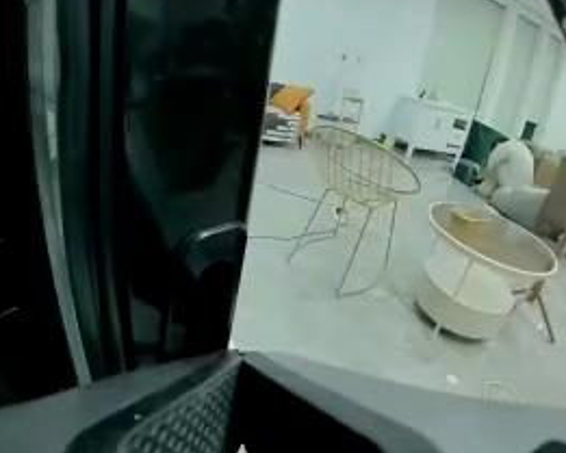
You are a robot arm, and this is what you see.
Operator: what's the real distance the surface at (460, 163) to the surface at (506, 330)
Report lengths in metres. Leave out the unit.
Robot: 2.90
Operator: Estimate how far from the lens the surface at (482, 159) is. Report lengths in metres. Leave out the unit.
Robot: 4.01
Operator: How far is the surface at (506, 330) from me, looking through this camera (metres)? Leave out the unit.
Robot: 1.59
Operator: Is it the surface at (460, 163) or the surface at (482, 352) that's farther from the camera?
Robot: surface at (460, 163)
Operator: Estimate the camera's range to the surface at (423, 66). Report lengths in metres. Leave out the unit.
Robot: 4.05
